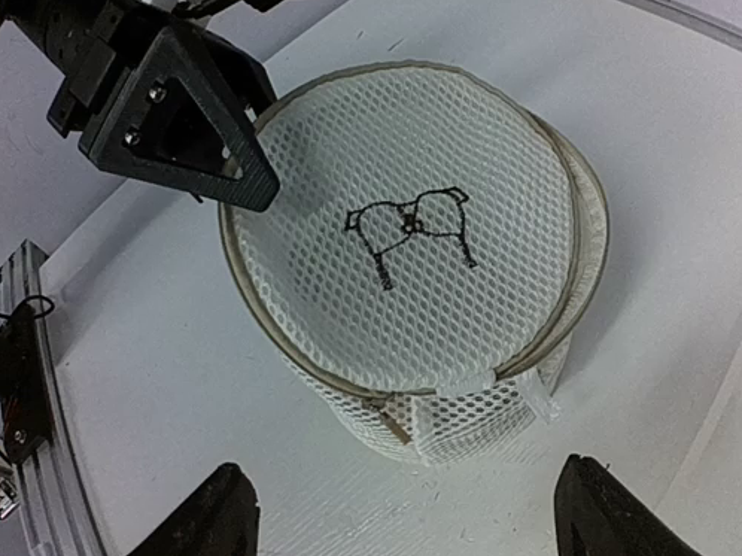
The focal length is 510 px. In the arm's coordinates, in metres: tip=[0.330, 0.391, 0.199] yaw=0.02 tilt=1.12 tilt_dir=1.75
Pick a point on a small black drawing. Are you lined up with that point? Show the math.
Small black drawing: at (434, 215)
Spot straight below the gripper: (520, 529)
Offset right in the picture ≈ -0.010 m
Offset up in the picture ≈ 0.124 m
Picture right, in the arm's axes = (cos(yaw), sin(yaw)) = (cos(0.02), sin(0.02)) = (1.000, 0.020)
Picture up, in the arm's axes = (-sin(yaw), cos(yaw)) = (-0.020, 1.000)
Move = offset right × picture right + offset up × picture up = -0.010 × (1.000, 0.020) + 0.124 × (-0.020, 1.000) = (-0.012, 0.124) m
Goal = tip + move = (0.330, 0.391) + (-0.012, 0.124) = (0.318, 0.515) m
Distance to move = √((-0.012)² + 0.124²) = 0.125 m
Lined up (within 0.02 m)? 0.125 ≥ 0.02, so no
